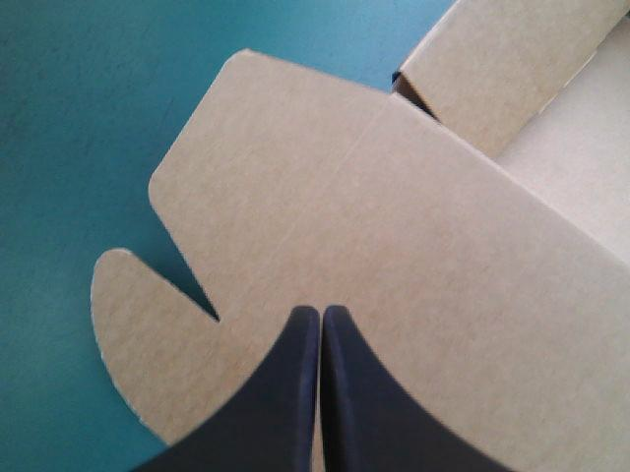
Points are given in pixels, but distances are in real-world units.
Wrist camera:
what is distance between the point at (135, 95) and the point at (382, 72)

That's roughly 20.0 cm.

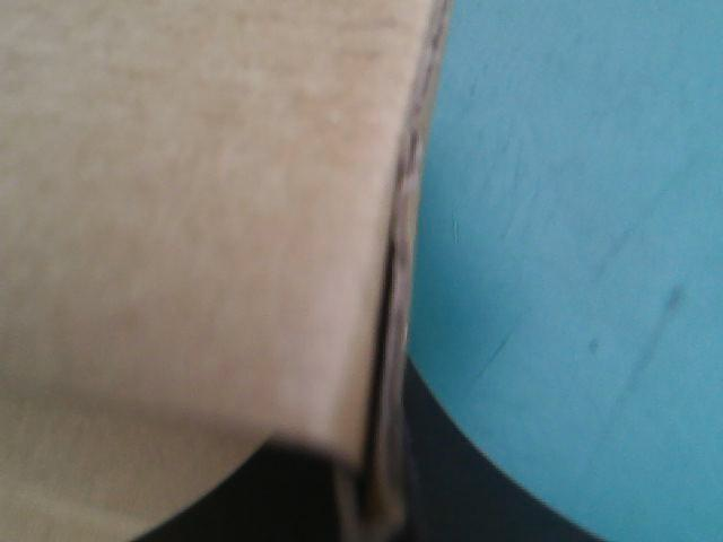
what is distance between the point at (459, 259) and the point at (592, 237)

That's roughly 5.4 cm.

